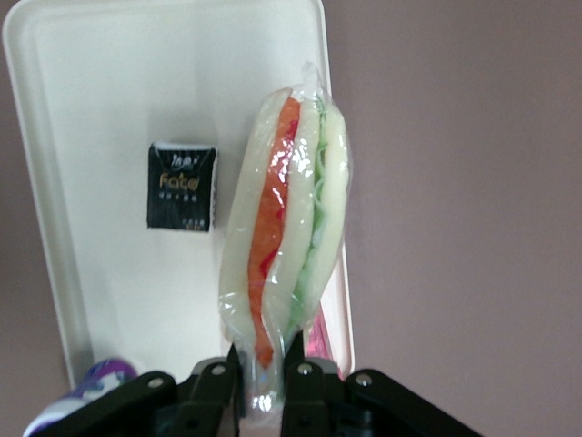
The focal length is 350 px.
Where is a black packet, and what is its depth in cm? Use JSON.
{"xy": [182, 187], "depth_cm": 29.0}
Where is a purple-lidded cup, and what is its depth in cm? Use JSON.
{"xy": [86, 383], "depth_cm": 30.3}
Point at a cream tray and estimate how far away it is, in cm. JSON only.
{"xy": [109, 82], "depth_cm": 30.4}
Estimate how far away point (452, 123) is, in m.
0.320
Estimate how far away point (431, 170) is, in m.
0.325
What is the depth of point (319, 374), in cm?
10.5
